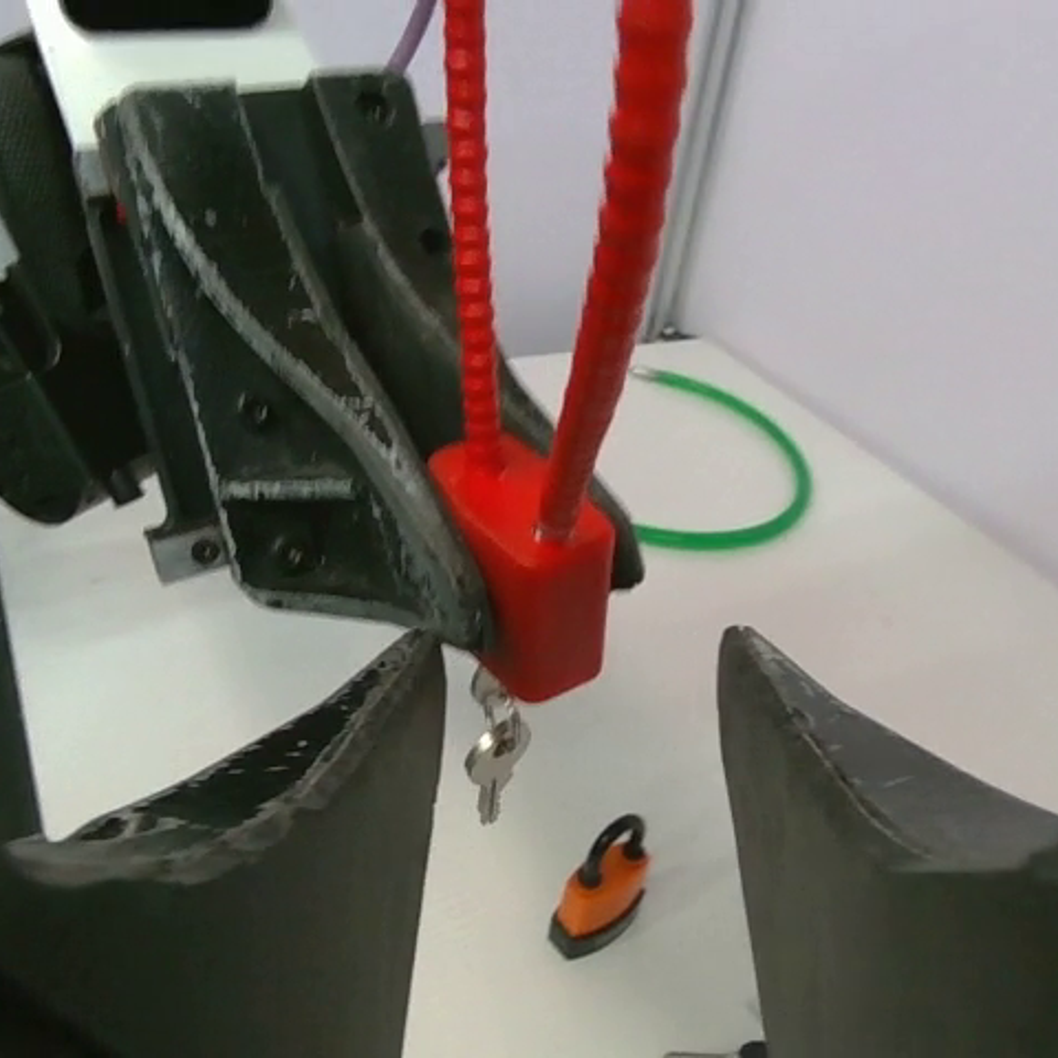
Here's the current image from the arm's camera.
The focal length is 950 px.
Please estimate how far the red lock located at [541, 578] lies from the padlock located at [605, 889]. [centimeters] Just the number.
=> 31.5
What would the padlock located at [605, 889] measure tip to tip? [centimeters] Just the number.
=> 6.3
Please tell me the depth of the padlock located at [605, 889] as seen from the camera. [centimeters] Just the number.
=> 41.1
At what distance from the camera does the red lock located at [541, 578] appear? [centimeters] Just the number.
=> 13.4
